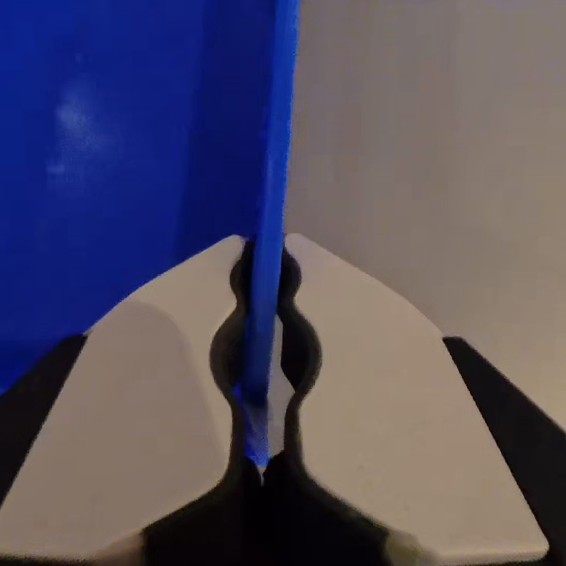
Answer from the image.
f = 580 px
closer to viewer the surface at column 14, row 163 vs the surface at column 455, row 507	The surface at column 455, row 507.
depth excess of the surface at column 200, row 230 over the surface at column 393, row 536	15.0 cm.
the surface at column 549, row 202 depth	20.9 cm.
